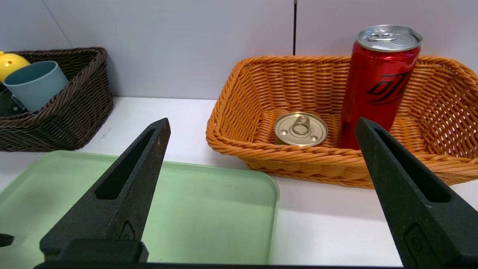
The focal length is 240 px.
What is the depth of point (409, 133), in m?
0.324
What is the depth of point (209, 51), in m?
0.389
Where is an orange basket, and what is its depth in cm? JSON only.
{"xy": [278, 85], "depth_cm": 38.0}
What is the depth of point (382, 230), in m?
0.258
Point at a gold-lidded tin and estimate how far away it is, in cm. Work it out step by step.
Location: (301, 130)
Edges: (274, 129), (327, 129)
Apparent size = 327 - 274 = 53 px
Physical size: about 6.6 cm
Depth = focal length * physical size / apparent size = 240 * 6.6 / 53 = 29.9 cm
